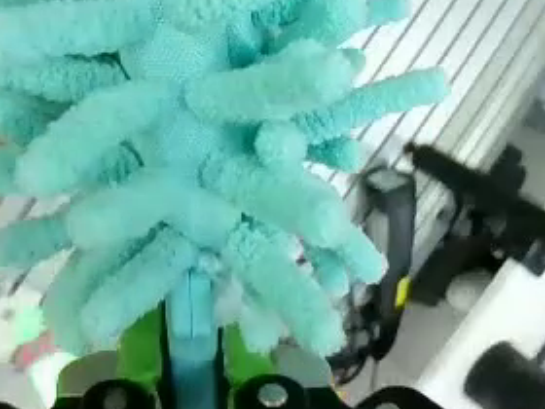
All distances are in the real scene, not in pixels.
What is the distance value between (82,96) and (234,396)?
0.054 meters

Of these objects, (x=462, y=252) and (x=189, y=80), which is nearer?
(x=189, y=80)

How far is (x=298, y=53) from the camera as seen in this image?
0.104m

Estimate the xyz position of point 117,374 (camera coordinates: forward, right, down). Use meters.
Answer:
(0.115, -0.025, 0.029)

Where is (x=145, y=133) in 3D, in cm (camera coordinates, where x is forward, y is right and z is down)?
(10.3, -1.9, -1.0)

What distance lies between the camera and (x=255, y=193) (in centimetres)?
11.0

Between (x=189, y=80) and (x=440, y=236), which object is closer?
(x=189, y=80)

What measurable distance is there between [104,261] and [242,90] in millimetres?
34

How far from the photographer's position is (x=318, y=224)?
4.40 inches

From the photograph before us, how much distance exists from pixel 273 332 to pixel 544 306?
0.745 m

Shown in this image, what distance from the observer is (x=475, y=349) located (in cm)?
75.4

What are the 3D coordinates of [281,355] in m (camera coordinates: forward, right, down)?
(0.124, 0.002, 0.027)

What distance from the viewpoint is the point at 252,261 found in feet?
0.378

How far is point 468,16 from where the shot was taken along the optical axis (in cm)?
67.7

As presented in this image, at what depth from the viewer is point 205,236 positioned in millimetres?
111

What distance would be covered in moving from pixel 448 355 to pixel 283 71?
2.264 feet

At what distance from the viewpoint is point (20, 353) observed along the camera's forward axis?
1.883 ft

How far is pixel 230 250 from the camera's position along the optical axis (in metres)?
0.114

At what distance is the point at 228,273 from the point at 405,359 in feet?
2.270

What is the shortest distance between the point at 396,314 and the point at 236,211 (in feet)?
2.210

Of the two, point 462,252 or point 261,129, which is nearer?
point 261,129
